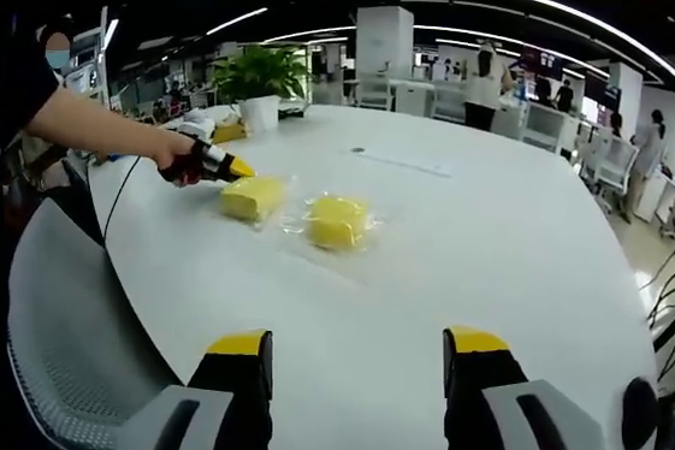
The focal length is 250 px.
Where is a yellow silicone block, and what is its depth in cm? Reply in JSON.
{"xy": [337, 218], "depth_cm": 32.5}
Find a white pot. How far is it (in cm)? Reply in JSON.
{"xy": [258, 111], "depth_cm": 78.7}
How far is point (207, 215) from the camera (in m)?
0.397
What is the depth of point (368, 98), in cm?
334.6
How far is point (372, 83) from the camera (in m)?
3.252
